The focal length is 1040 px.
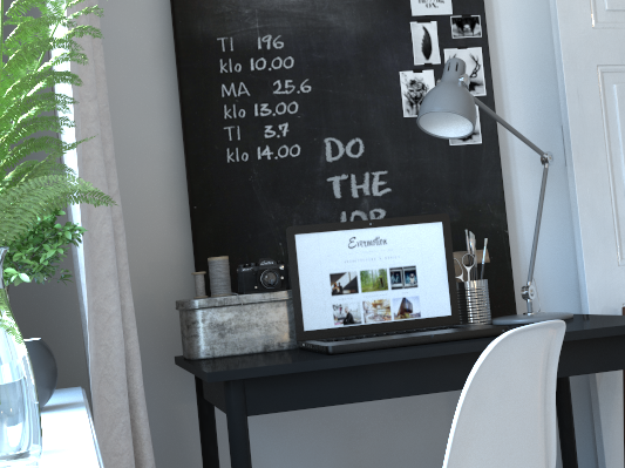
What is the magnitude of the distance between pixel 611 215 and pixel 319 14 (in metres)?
1.05

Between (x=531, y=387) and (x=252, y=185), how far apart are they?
1.33 metres

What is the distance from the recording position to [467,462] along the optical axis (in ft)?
5.73

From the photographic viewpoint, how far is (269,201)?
2984 millimetres

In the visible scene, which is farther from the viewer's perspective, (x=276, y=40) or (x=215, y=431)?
(x=276, y=40)

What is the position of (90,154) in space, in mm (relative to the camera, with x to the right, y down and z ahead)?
(-458, -165, 2138)

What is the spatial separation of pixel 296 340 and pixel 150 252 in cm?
55

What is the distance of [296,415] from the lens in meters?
3.02

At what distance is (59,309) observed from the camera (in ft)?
9.46

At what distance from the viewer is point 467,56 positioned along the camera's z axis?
124 inches

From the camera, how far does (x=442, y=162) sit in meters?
3.12

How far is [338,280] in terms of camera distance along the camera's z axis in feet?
8.79

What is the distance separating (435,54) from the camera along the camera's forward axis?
123 inches

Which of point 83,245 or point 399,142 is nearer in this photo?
point 83,245

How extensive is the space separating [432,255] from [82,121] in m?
1.04

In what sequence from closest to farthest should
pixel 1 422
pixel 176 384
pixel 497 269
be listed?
pixel 1 422 → pixel 176 384 → pixel 497 269

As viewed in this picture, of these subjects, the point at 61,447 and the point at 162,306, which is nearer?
the point at 61,447

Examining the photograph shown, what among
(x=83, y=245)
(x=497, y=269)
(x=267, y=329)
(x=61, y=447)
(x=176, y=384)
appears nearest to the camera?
(x=61, y=447)

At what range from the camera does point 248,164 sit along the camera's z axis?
298 cm

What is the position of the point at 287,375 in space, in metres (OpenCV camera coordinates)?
(-0.05, 0.31, 2.29)

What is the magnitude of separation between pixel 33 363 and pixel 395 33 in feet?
5.70

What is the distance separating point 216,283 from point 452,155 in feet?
2.83

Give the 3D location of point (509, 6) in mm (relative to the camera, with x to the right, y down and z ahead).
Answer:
(614, -710, 3263)
